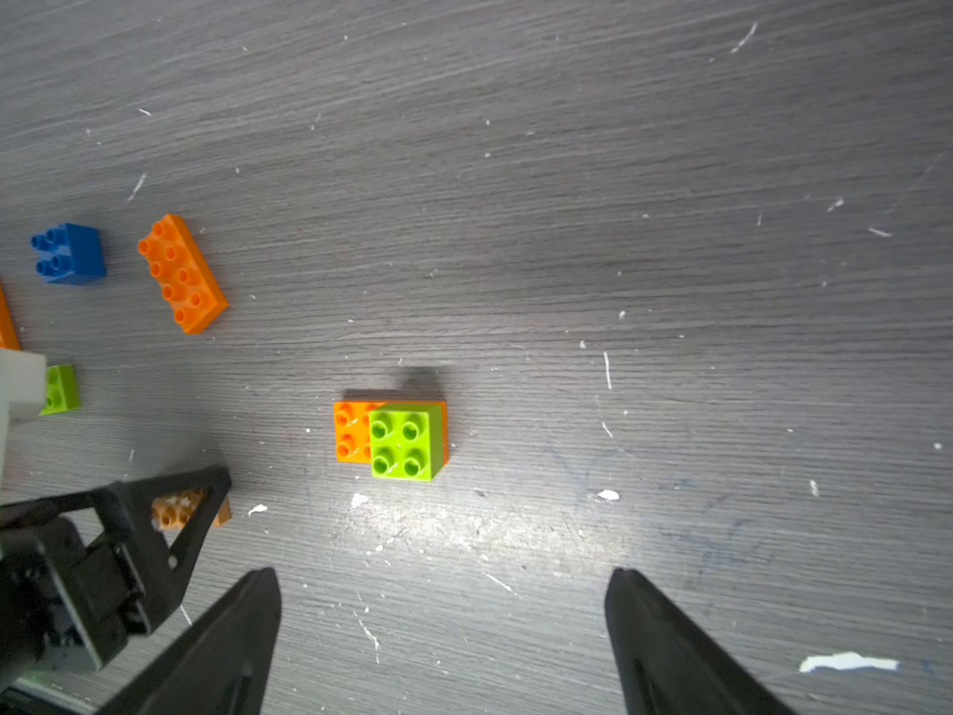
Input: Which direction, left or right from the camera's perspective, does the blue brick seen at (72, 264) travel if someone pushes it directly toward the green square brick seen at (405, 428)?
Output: right
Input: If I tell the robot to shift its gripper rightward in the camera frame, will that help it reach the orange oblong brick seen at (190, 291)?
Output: no
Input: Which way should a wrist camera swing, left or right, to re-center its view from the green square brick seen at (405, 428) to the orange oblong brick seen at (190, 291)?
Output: left
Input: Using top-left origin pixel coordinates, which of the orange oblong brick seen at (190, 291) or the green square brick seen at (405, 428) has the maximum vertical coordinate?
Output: the green square brick
